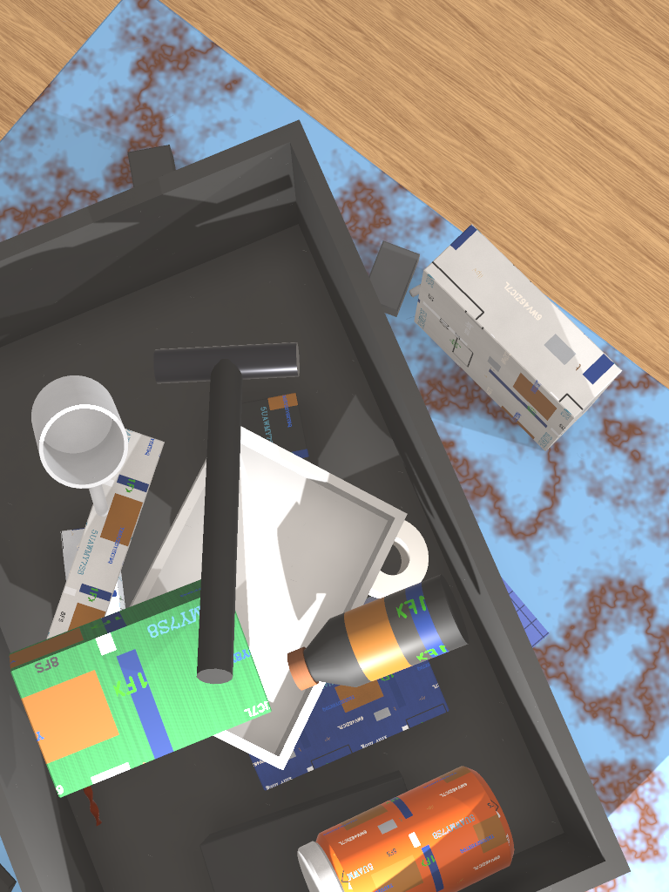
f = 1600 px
1. How far off is the mug at [79, 435] from whoever took this picture? Answer in a sentence.
It's 1.25 meters away.
2. Let me check the distance from the spot at pixel [615, 315] to the block at [393, 275]. Answer in a sentence.
It's about 0.85 meters.
3. Which is further into the scene, the spot at pixel [177, 449] or the box at [130, 690]? Answer in a sentence.
The spot at pixel [177, 449] is deeper.
4. Camera-to-block at [393, 275] range? Tell me briefly.
Approximately 1.39 meters.
5. What's the distance from my viewpoint to the spot at pixel [328, 80]? Tell me briefly.
Estimated at 2.22 meters.
6. How much further away from here is the spot at pixel [615, 315] than the spot at pixel [270, 297]? Answer in a sentence.
I'd say 0.76 meters.
7. Need depth of the spot at pixel [339, 787] from the camera. Answer in a sentence.
I'd estimate 1.35 meters.
8. Report the depth value at the spot at pixel [108, 360]. Tell me briefly.
Maybe 1.40 meters.
